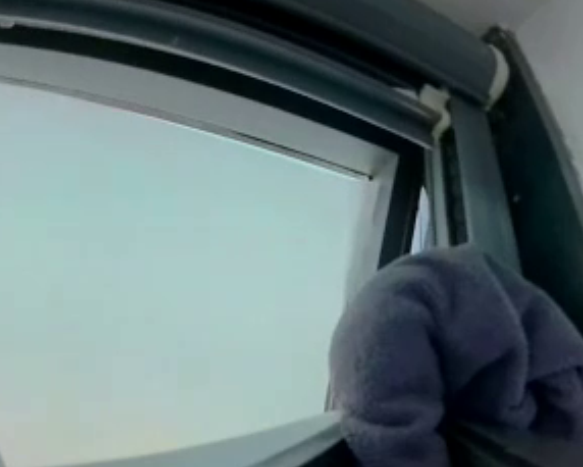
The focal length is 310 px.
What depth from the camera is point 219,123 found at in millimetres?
220

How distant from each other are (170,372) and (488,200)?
0.23 metres

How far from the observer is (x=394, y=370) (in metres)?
0.08

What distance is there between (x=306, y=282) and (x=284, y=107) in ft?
0.40

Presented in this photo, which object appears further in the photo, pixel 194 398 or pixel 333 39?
pixel 194 398

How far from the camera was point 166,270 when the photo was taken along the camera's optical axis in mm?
225

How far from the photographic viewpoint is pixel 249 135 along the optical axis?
8.90 inches

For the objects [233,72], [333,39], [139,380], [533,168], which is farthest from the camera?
[139,380]

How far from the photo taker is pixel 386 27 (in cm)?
14.2

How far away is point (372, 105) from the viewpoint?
153 mm

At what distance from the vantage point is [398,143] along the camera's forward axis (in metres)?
0.20

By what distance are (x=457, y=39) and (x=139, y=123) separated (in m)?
0.23

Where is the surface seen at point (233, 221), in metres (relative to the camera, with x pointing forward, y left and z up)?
(0.236, 0.042, 0.009)

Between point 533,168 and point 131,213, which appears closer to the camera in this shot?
point 533,168

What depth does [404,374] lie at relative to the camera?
7.5 cm

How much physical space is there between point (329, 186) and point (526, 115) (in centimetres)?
15.2

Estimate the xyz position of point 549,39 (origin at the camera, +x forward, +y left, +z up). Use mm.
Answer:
(147, -165, 146)

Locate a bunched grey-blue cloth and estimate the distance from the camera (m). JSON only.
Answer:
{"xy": [447, 351], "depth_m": 0.076}
